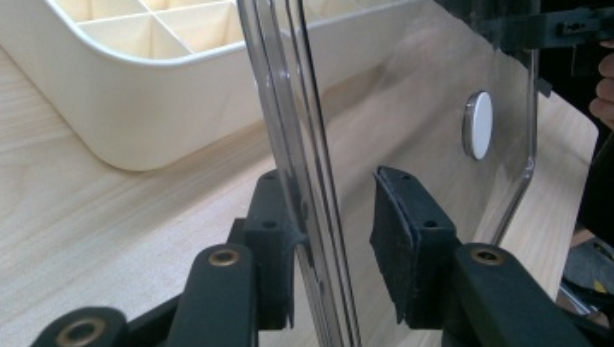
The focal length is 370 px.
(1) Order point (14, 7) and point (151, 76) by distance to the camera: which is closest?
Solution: point (151, 76)
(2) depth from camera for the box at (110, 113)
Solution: 15.3 cm
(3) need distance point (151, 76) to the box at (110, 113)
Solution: 3.1 cm
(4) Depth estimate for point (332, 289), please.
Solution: 8.7 cm
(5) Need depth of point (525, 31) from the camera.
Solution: 28.6 cm
